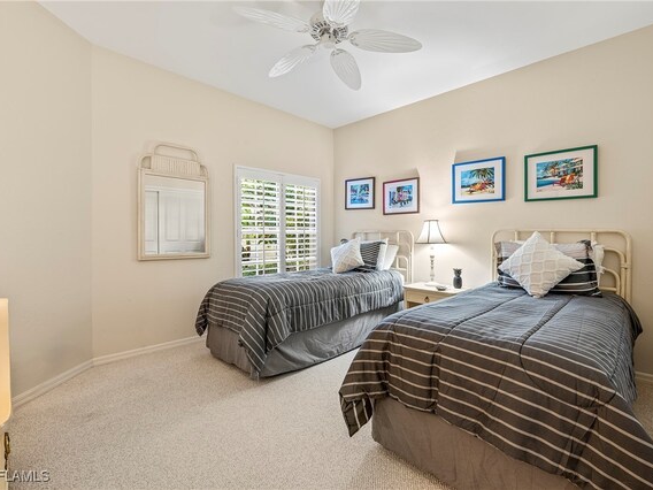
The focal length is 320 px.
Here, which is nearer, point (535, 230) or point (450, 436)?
point (450, 436)

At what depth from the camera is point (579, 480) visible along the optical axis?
3.41 ft

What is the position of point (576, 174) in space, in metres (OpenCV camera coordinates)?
(2.23, -0.63, 2.75)

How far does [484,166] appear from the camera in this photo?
3325 millimetres

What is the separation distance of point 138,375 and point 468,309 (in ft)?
8.77

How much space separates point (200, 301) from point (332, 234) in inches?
87.2

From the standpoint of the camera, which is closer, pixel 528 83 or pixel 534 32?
pixel 534 32

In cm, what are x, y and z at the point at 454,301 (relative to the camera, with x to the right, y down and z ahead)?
(84, 37, 203)

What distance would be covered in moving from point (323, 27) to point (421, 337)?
2230 mm

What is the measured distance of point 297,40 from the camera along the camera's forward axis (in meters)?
2.79

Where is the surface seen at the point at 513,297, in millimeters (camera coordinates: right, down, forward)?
(1328, 372, 2205)

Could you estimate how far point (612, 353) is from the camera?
4.18ft

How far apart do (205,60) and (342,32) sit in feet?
5.01

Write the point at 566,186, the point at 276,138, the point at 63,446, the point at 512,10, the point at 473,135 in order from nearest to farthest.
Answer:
the point at 63,446 → the point at 512,10 → the point at 566,186 → the point at 473,135 → the point at 276,138

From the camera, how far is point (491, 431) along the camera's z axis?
124 centimetres

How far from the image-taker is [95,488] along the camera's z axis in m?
1.53

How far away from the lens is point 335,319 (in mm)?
2962

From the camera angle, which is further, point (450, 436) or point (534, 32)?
point (534, 32)

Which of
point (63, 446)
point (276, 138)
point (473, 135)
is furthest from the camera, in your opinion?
point (276, 138)

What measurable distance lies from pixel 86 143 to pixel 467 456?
364cm

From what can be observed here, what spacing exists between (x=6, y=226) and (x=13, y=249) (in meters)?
0.16

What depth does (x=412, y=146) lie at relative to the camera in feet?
13.2

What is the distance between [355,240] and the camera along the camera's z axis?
12.6ft
